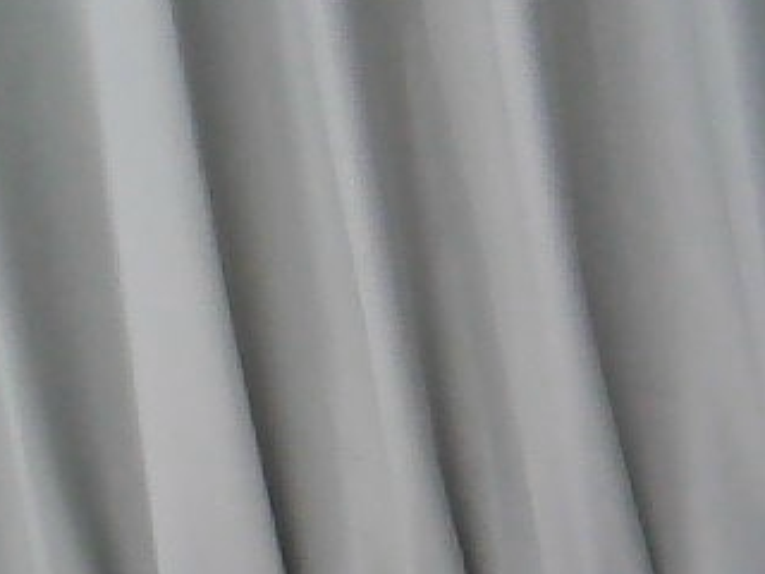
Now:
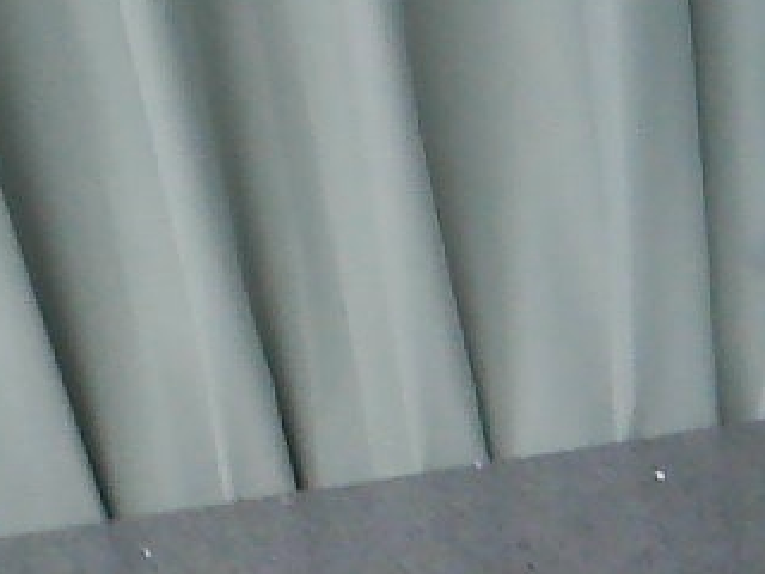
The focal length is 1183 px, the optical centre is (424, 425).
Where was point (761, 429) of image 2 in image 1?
out of view
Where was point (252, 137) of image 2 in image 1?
[452, 342]
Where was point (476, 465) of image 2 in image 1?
out of view
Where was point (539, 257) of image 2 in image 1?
[707, 443]
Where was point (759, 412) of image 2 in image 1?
out of view
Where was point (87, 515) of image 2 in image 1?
out of view
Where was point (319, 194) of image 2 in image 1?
[508, 390]
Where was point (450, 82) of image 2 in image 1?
[620, 291]
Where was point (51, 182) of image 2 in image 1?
[287, 385]
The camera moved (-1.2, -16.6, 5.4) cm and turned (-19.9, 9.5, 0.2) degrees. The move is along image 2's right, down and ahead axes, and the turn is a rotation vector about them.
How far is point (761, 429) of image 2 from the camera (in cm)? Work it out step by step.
In image 1: out of view, so can't triangulate
Depth by eye ≈ 76.9 cm
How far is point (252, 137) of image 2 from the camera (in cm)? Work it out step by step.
In image 1: (452, 342)
Lens distortion: small
Without the rotation = (452, 342) rotated by (19.9, -9.5, -0.2) degrees = (245, -104)
Shift in y = -104 − 137 = -241 px
Pixels from centre = -104 − 425 = -529 px
Depth = (focal length × move down − pixels from centre × move ahead) ÷ shift = (1183 × (-16.6) − (-529) × 5.4) ÷ (-241) = (-19637.8 − (-2856.6)) ÷ (-241) = -16781.2 ÷ (-241) = 69.6 cm
